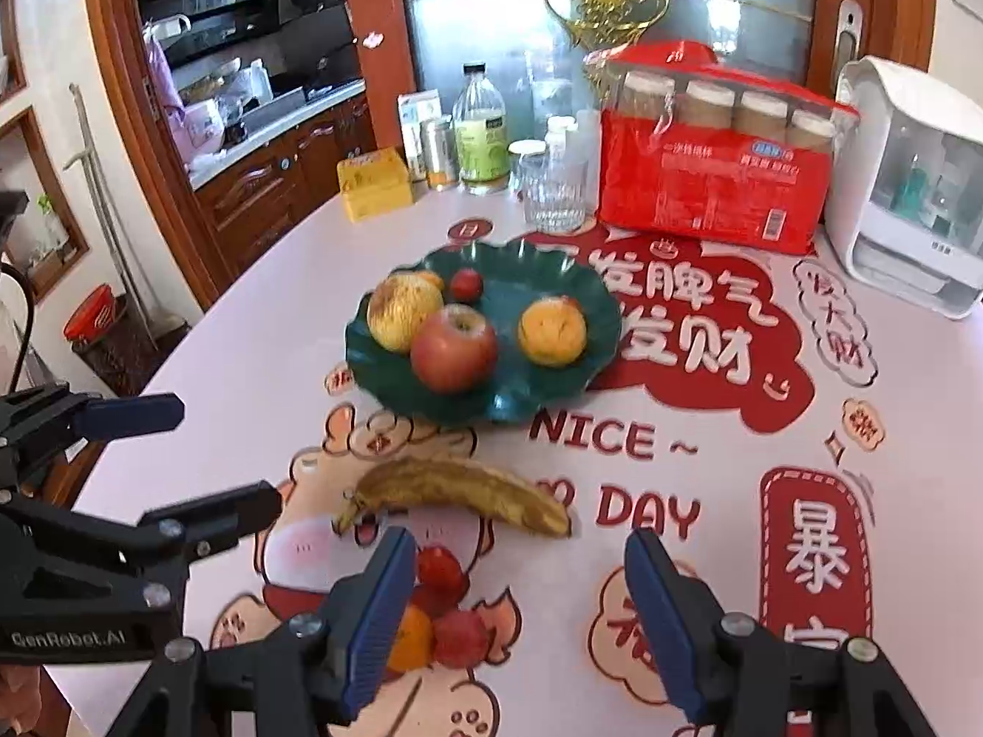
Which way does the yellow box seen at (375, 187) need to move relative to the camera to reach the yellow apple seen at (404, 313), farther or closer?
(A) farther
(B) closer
(B) closer
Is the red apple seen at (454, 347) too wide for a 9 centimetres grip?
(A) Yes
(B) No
(B) No
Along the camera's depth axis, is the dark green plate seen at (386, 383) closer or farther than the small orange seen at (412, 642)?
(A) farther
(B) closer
(A) farther
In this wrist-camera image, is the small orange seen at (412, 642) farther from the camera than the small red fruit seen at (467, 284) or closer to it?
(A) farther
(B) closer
(B) closer
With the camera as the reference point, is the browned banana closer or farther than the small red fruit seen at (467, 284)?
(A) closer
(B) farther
(A) closer
